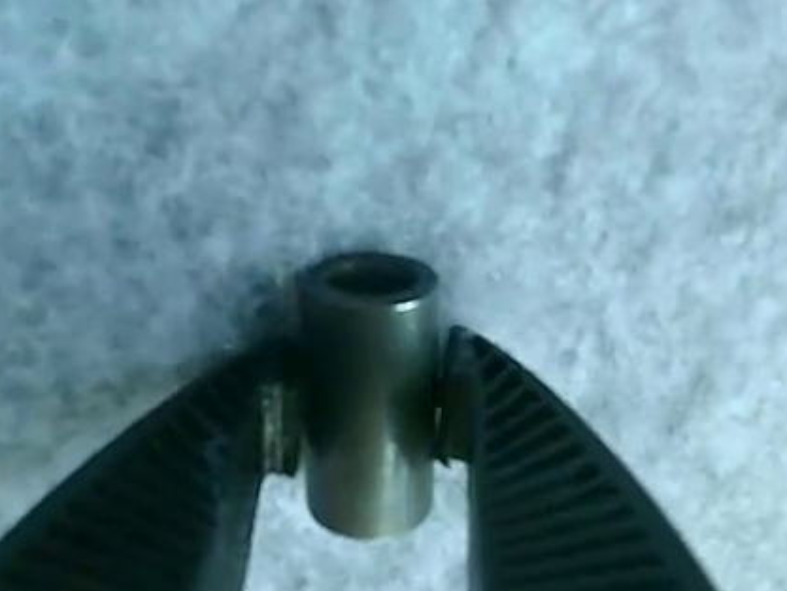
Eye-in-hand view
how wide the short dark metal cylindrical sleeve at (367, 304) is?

My estimate is 1.6 cm.

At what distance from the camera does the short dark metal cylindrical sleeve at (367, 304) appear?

10.1 cm from the camera.

